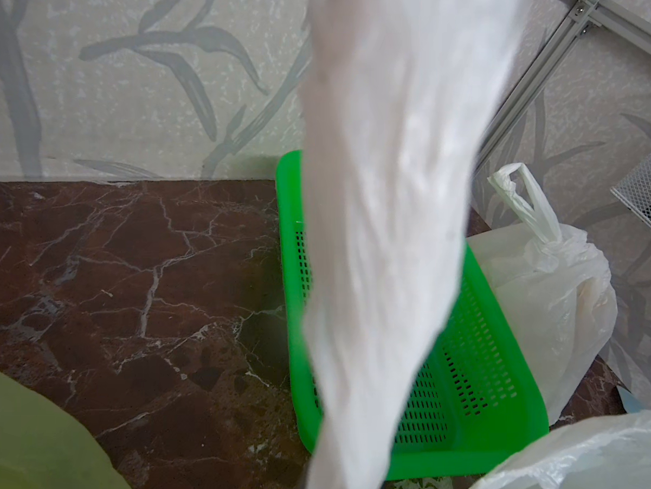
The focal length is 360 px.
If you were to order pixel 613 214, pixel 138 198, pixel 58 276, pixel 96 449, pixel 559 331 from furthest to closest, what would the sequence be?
pixel 613 214 → pixel 138 198 → pixel 559 331 → pixel 58 276 → pixel 96 449

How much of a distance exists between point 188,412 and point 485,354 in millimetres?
325

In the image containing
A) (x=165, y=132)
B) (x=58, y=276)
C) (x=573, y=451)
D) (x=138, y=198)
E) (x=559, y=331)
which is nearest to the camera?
(x=573, y=451)

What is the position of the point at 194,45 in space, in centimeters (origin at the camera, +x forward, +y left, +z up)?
(43.9, 15.1, 21.3)

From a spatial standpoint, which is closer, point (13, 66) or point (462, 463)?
point (462, 463)

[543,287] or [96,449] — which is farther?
[543,287]

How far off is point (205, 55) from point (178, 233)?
201mm

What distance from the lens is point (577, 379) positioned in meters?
0.397

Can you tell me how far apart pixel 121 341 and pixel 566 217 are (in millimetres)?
797

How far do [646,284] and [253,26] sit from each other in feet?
2.448

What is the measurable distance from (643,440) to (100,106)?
54.0 centimetres

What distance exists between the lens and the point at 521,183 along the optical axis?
0.784 m

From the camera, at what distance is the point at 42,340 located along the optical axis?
1.037 feet

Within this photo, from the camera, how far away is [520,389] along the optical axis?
0.370 m

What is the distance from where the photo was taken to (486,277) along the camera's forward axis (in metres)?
0.460

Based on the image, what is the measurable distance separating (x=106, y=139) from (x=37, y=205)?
0.109 m

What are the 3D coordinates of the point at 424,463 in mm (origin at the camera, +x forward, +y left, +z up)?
(270, -77, -159)

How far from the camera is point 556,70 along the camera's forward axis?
732 millimetres

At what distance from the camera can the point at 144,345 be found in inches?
13.60

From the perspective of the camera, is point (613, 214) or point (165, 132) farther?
point (613, 214)

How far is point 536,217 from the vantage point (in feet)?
1.328

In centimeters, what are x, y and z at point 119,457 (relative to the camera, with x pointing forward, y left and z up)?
(28.1, 16.3, -15.8)

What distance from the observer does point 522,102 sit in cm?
77.1
